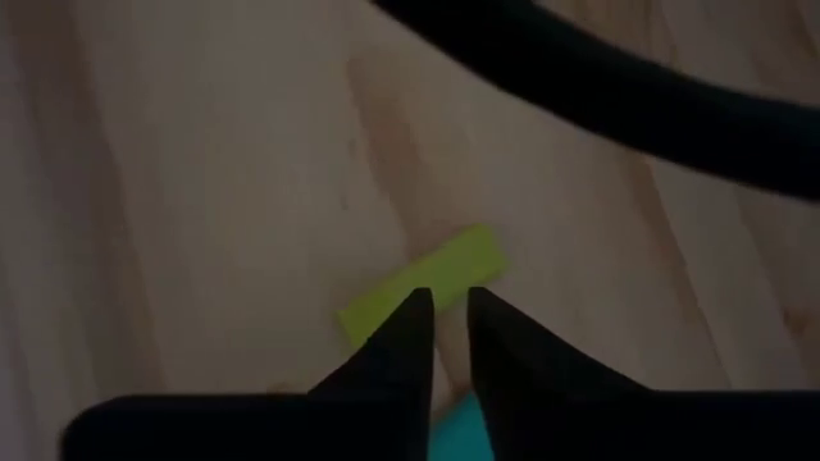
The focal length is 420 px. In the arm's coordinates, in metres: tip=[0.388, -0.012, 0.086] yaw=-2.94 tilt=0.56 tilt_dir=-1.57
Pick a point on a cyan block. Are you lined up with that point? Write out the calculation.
Cyan block: at (455, 429)
Spot straight below the gripper: (412, 311)
Error right in the image ≈ 0.017 m
Error up in the image ≈ -0.050 m
Image right, in the arm's axes = (cos(yaw), sin(yaw)) = (cos(-2.94), sin(-2.94)) = (-0.980, -0.200)
Image up, in the arm's axes = (-sin(yaw), cos(yaw)) = (0.200, -0.980)
Move = error right × image right + error up × image up = 0.017 × (-0.980, -0.200) + (-0.050) × (0.200, -0.980) = (-0.027, 0.046) m
New position = tip + move = (0.388, -0.012) + (-0.027, 0.046) = (0.361, 0.034) m
Distance to move = √((-0.027)² + 0.046²) = 0.053 m
Lined up (within 0.02 m)? 0.053 ≥ 0.02, so no
